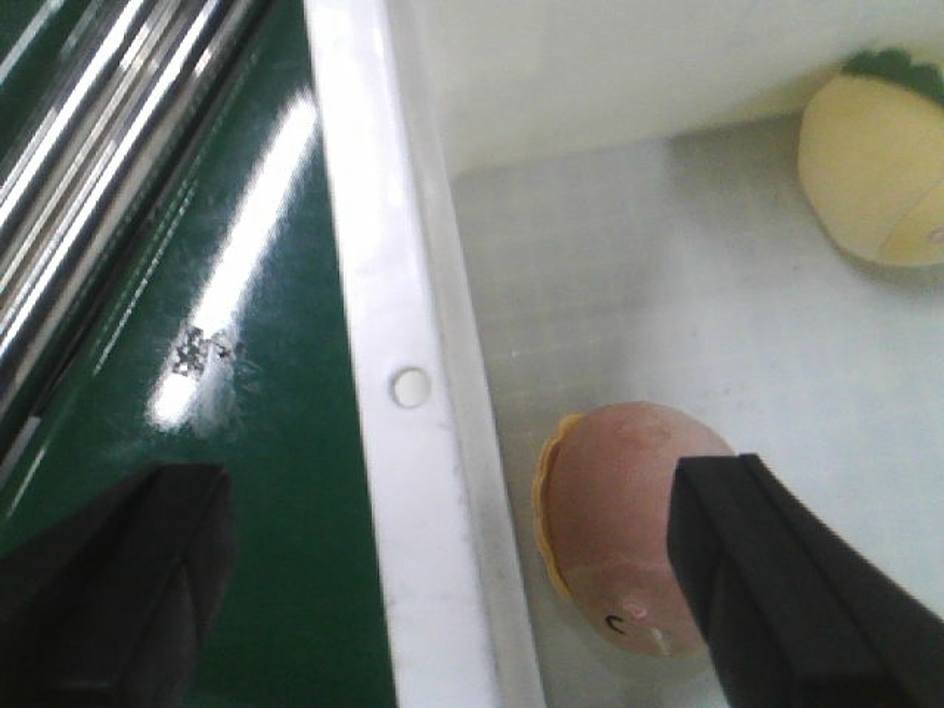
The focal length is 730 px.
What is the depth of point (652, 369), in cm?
32.7
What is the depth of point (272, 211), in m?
0.373
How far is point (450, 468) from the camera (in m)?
0.129
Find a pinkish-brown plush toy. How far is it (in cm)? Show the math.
Location: (620, 516)
Endpoints: (607, 639), (642, 401)
Size in pixels = √((642 - 607)² + (639 - 401)²) = 241 px
Physical size ≈ 8.1 cm
Depth = focal length × physical size / size in pixels = 730 × 8.1 / 241 = 24.5 cm
